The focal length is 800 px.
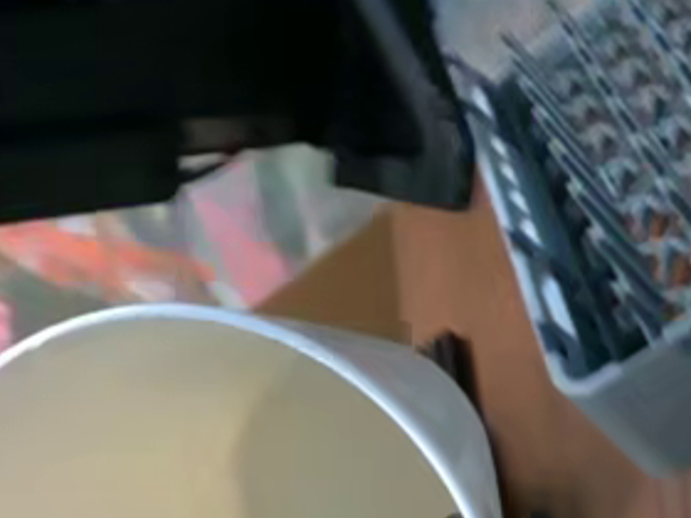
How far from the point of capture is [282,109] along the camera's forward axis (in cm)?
21.4

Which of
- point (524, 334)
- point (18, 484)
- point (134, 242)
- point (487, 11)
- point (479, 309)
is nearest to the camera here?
point (18, 484)

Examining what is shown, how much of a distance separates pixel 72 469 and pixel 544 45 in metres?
0.76

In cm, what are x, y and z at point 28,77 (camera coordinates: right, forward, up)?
(-6.7, 18.9, 3.9)

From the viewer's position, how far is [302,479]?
14.4cm

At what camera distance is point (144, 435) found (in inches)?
5.30

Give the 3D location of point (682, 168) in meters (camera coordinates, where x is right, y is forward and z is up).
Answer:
(0.252, 0.571, 0.068)

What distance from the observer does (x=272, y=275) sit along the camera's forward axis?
43.62 inches

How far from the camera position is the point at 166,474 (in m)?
0.14

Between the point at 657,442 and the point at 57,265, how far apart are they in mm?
864

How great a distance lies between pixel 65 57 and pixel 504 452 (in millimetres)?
464

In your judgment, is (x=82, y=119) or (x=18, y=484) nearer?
(x=18, y=484)

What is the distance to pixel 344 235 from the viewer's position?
1066mm

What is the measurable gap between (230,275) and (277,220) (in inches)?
4.36

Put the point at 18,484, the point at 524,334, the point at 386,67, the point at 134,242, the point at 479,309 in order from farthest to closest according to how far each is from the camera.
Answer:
1. the point at 134,242
2. the point at 479,309
3. the point at 524,334
4. the point at 386,67
5. the point at 18,484

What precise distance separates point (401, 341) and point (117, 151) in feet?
1.90

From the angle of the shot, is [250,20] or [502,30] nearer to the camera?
[250,20]

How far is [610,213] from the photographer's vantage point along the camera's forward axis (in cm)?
60.0

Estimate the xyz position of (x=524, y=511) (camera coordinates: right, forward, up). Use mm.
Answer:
(122, 530, -173)

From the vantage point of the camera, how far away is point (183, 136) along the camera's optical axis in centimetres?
20.7

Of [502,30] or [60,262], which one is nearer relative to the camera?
[502,30]

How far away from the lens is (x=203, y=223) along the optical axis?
1.06m

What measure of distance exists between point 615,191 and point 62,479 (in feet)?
1.81
